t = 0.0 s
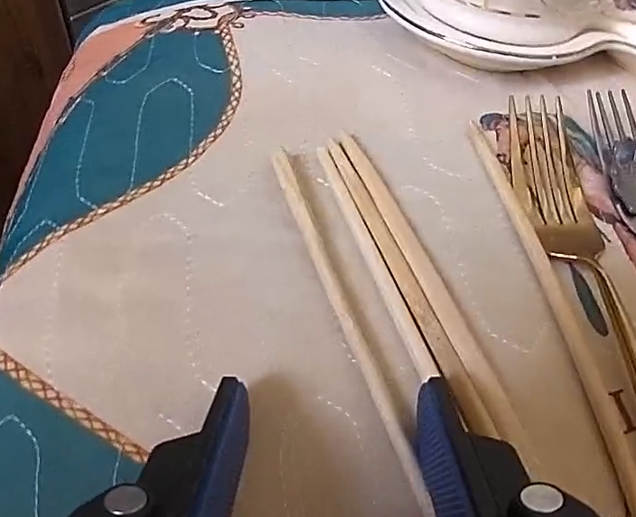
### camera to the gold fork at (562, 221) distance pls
The camera is 6.5 inches from the gold fork at (562, 221).

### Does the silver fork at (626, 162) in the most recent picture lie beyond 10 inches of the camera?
no

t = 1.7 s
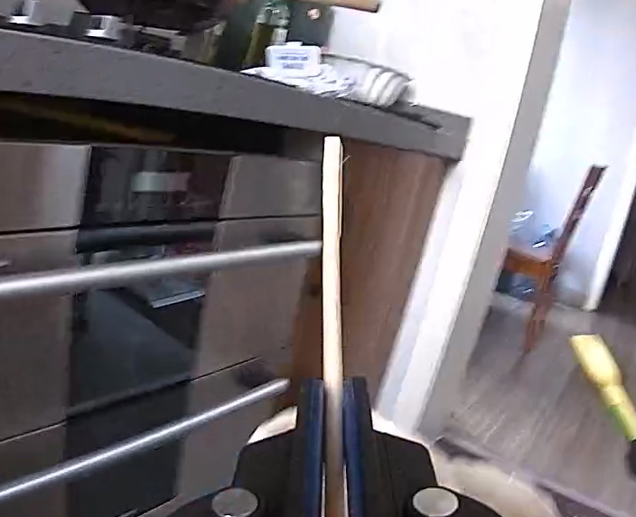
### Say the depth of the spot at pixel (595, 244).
Roughly 132.1 inches.

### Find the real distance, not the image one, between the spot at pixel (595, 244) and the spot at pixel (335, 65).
Just about 116.5 inches.

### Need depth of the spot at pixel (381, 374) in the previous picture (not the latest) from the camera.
Looks like 5.3 inches.

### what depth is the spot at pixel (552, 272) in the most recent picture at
It's 87.7 inches away.

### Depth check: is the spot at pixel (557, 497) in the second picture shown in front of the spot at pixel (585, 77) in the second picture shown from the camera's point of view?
yes

